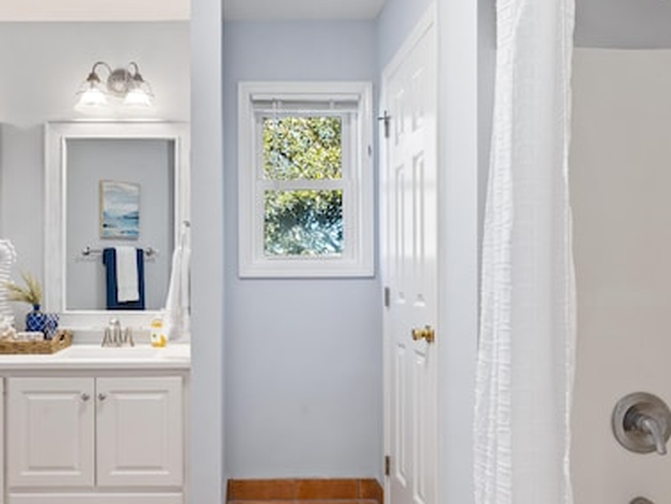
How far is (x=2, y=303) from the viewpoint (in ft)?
10.2

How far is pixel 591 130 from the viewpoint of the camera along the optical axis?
2043 mm

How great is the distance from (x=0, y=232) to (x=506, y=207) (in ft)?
9.02

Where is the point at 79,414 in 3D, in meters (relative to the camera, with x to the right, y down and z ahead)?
(-1.10, 0.69, 2.68)

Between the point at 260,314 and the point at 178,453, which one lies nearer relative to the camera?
the point at 178,453

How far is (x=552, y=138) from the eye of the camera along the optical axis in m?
1.44

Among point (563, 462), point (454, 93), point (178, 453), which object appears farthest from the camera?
point (178, 453)

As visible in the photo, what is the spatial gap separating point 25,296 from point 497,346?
2571 mm

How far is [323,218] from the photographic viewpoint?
3587 mm

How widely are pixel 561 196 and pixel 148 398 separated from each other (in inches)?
76.7

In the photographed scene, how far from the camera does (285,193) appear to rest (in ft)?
11.7

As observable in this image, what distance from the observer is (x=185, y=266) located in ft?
10.7

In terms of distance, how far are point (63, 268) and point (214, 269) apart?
1086mm

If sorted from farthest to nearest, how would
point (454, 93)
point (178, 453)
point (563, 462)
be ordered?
point (178, 453), point (454, 93), point (563, 462)

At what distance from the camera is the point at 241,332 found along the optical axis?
3.42 meters

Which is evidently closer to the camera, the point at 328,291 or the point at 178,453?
the point at 178,453

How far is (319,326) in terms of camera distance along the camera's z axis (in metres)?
3.48

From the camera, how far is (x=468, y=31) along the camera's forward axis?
84.7 inches

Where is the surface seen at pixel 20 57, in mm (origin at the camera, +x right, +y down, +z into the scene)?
(-1655, -1025, 3299)

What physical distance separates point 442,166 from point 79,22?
2.14 metres

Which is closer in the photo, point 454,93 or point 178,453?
point 454,93

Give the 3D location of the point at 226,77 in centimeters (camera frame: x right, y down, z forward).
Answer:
(-58, -92, 345)

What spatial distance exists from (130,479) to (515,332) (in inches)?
76.7
